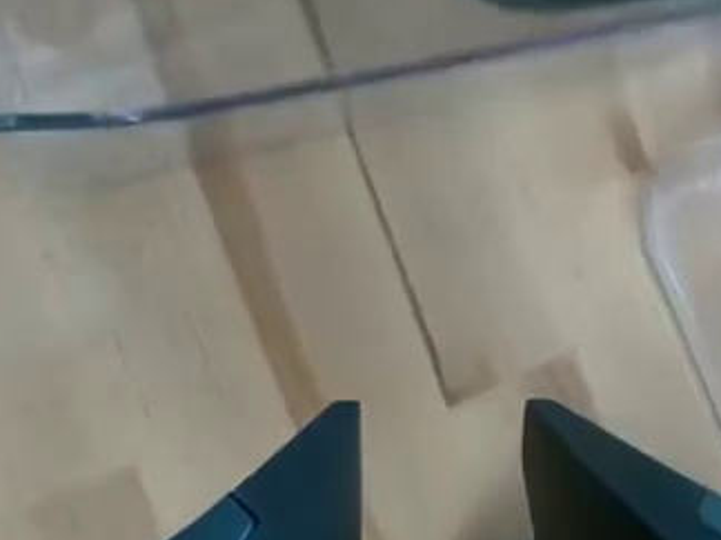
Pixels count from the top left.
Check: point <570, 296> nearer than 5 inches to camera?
No.
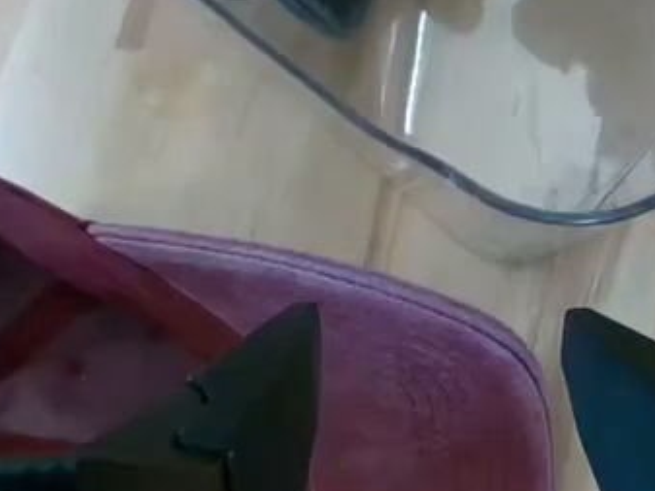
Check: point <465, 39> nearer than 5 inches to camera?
No.
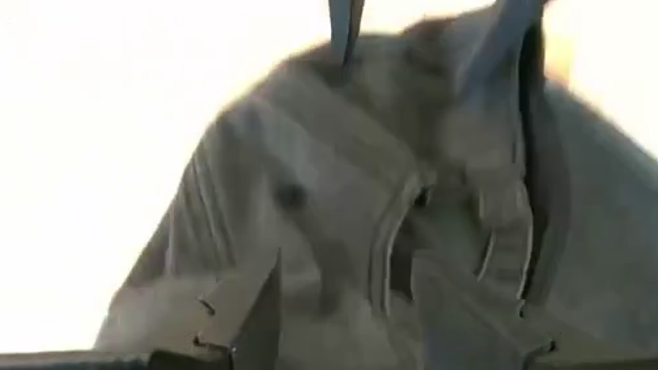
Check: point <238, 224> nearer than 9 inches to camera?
Yes.
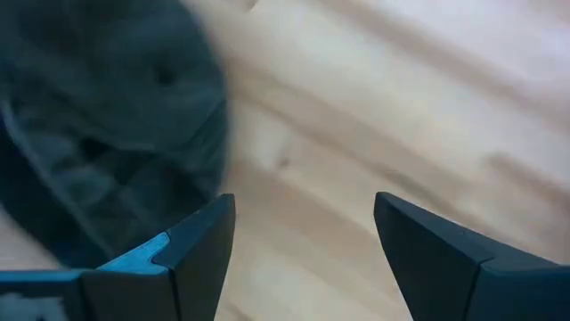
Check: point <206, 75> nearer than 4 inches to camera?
No.
